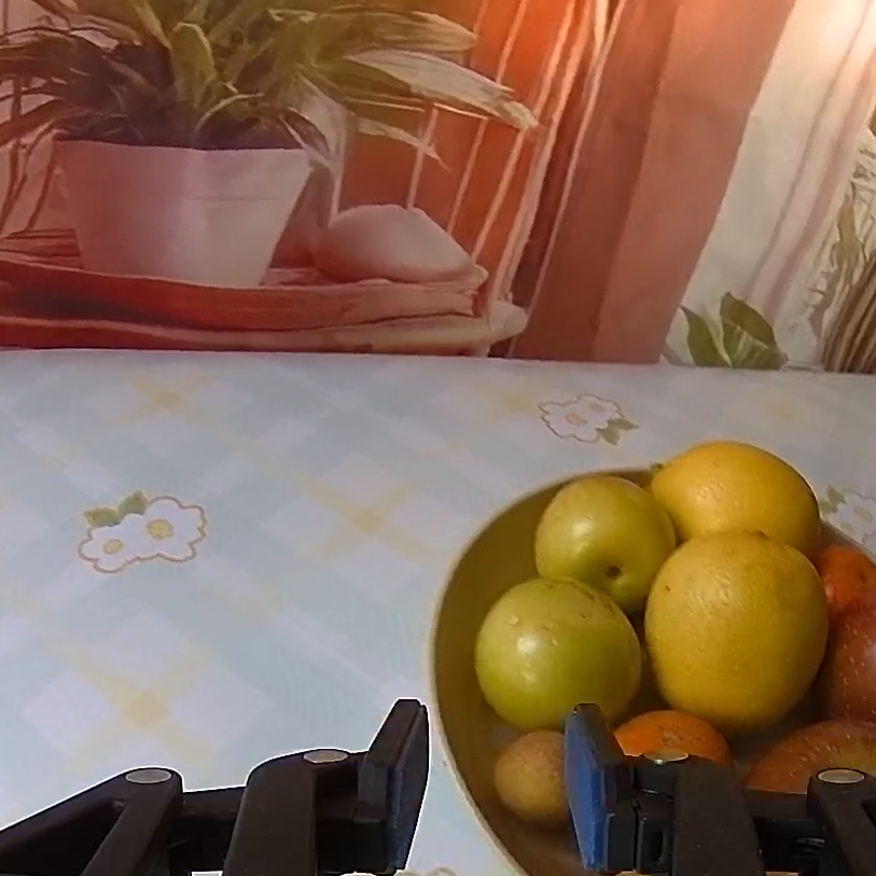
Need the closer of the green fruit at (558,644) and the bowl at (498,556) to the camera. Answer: The green fruit
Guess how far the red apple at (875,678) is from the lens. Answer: Approx. 21 centimetres
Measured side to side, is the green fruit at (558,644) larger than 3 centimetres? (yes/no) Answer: Yes
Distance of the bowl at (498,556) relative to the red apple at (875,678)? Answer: Approx. 12 centimetres
